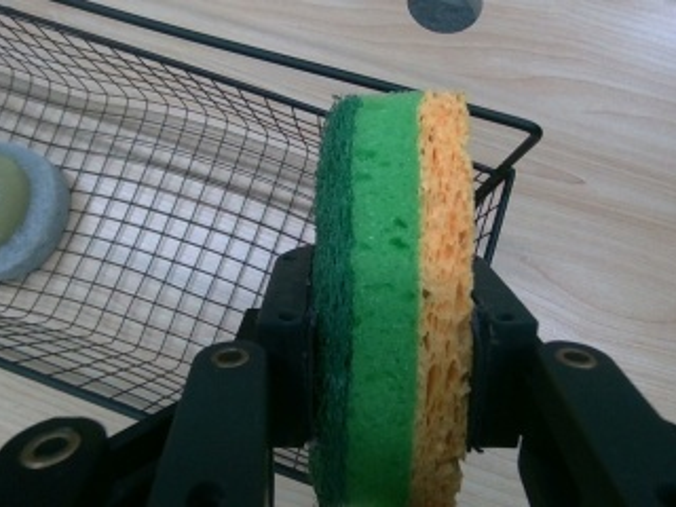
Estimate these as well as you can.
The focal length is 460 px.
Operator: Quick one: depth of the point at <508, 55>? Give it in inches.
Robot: Relative to the camera, the point at <508, 55> sits at a depth of 12 in.
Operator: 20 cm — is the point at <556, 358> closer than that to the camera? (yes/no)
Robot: yes
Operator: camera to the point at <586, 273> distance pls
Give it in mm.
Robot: In camera coordinates, the point at <586, 273> has a depth of 261 mm.
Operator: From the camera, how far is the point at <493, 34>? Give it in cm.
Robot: From where the picture was taken, the point at <493, 34> is about 30 cm away.
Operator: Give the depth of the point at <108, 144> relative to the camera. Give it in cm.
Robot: The point at <108, 144> appears at a camera distance of 28 cm.
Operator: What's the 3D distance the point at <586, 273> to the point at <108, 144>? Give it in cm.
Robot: Between the point at <586, 273> and the point at <108, 144>, the distance is 30 cm.
